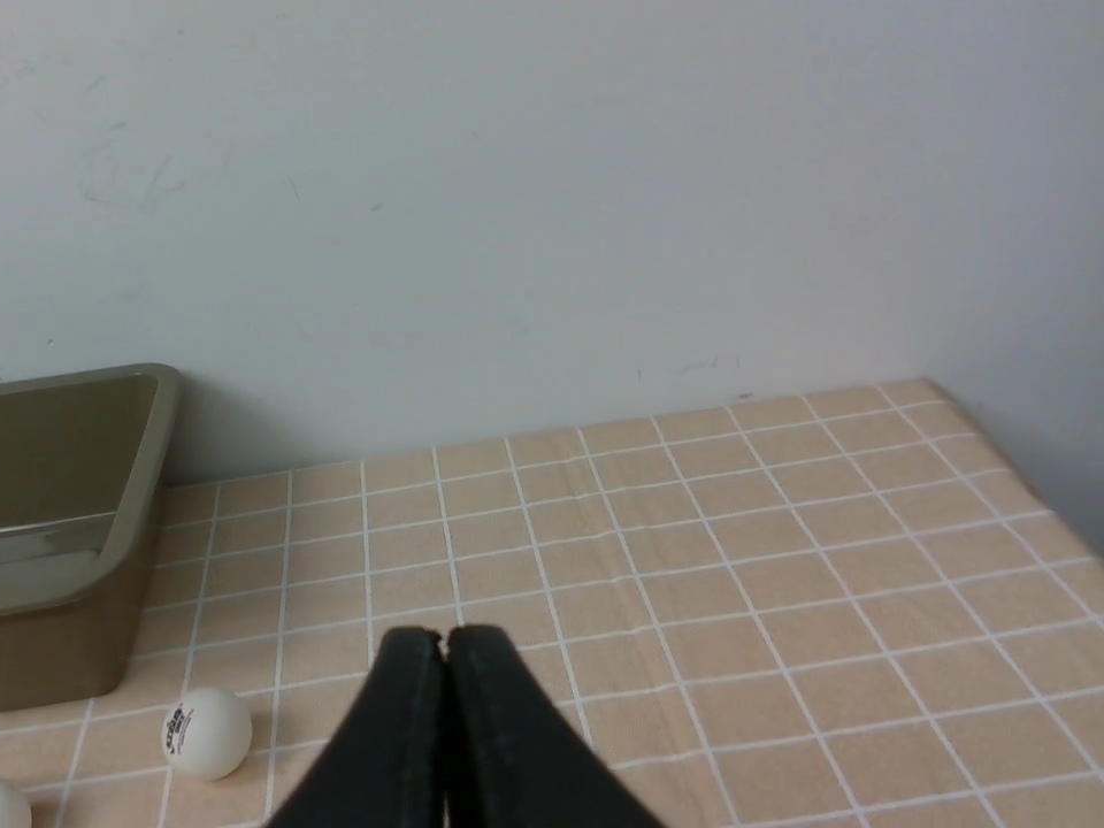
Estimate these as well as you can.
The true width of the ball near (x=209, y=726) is 0.039 m.
